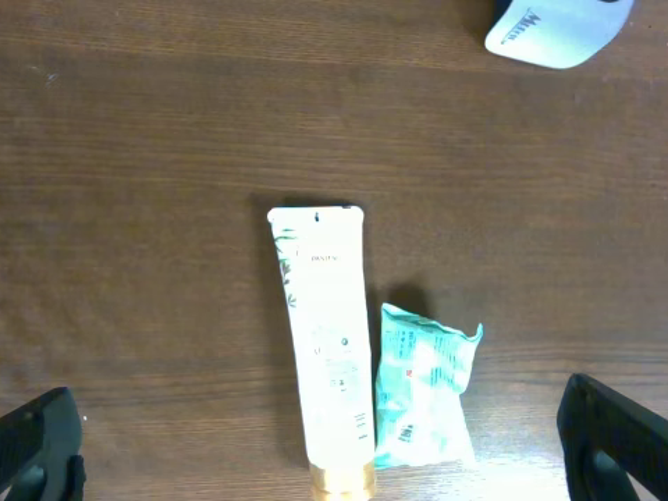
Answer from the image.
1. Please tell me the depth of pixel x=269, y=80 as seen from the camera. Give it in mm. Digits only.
356
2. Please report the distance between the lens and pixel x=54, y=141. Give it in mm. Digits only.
324
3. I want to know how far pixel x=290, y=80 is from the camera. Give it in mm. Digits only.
360
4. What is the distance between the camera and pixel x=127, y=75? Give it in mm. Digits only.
336
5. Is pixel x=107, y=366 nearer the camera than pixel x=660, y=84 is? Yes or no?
Yes.
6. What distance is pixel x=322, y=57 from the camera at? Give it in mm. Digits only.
365
